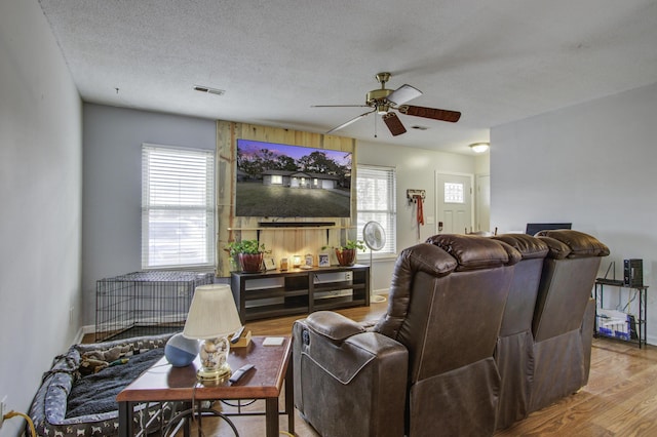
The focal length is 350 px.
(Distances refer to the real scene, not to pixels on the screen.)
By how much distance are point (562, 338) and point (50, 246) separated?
3594 mm

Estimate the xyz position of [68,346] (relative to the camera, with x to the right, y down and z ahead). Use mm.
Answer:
(-2398, 1178, 3254)

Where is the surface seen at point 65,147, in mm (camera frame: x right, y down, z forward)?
(-2256, -611, 3025)

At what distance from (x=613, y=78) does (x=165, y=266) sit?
524cm

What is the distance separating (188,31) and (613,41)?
10.5 feet

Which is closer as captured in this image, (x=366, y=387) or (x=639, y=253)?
(x=366, y=387)

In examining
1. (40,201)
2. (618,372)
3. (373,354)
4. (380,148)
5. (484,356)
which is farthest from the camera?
(380,148)

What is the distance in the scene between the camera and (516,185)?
4898mm

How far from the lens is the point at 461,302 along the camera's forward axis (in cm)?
162

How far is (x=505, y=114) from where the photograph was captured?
453 centimetres

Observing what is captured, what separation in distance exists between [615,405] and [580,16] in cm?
260

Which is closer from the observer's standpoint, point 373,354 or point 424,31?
point 373,354

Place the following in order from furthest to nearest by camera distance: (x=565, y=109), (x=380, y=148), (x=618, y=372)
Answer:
(x=380, y=148)
(x=565, y=109)
(x=618, y=372)

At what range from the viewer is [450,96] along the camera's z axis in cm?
387

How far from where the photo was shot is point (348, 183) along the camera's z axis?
5.62 m

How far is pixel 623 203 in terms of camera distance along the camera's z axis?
377 centimetres

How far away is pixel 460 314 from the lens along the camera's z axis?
64.7 inches

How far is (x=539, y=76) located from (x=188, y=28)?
311cm

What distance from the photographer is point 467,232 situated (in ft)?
22.9

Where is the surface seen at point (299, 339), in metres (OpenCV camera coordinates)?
(-0.18, 0.73, 2.13)

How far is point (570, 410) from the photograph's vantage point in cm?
227

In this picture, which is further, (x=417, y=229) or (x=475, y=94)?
(x=417, y=229)

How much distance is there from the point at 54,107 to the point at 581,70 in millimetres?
4436
